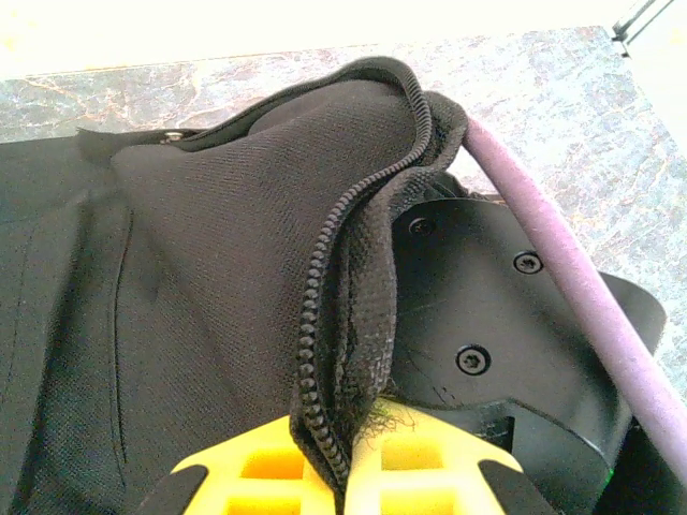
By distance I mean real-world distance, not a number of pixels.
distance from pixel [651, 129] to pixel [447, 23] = 29cm.
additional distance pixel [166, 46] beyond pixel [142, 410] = 25cm.
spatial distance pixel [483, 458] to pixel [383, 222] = 5cm.
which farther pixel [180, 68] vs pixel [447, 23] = Pixel [447, 23].
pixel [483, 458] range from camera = 6cm.
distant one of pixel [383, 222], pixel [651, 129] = Pixel [651, 129].
